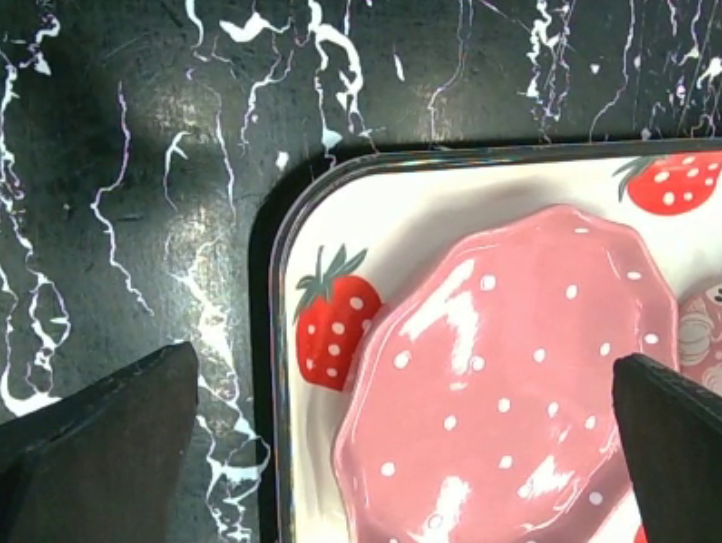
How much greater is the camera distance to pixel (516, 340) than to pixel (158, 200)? ~6.9 cm
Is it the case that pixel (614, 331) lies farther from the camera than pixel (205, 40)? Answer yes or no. Yes
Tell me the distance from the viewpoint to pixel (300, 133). ~26.9 cm
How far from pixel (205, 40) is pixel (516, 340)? ~18.4 cm
